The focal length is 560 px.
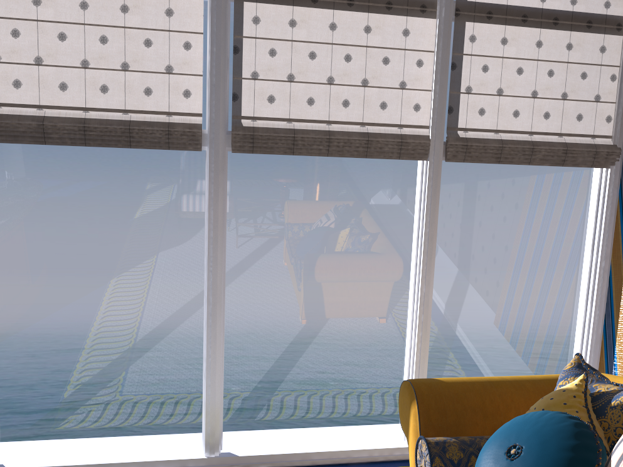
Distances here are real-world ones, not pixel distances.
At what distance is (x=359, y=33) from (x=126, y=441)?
5.09 m

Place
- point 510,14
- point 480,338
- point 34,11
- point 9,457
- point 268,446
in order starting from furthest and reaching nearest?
point 480,338 → point 268,446 → point 9,457 → point 510,14 → point 34,11

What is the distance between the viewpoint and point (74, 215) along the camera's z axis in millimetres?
23232

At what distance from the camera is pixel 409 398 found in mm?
2472

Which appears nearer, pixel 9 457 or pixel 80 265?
pixel 9 457

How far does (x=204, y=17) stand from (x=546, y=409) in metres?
29.1

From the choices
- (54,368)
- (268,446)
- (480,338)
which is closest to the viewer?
(268,446)

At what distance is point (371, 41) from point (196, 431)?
23.8 m

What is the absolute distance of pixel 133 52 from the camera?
349cm

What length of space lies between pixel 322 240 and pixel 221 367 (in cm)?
2238

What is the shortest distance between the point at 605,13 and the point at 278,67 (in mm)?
2391

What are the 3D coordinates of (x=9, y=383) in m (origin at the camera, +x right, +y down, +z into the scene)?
(-11.79, 5.86, 21.93)

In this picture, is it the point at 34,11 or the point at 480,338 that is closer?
the point at 34,11

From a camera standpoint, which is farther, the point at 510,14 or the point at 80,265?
the point at 80,265

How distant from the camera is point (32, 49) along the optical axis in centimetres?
340

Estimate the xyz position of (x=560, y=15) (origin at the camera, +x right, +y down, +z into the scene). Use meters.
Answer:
(1.75, -1.54, 3.90)

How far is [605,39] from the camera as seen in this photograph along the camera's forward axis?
3.98 m

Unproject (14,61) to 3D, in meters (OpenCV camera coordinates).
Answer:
(-1.79, -1.04, 3.39)

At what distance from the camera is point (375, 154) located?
380cm

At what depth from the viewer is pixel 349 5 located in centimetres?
366

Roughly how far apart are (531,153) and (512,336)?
2479cm

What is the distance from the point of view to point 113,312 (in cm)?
2337

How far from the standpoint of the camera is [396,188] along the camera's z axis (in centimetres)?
2736
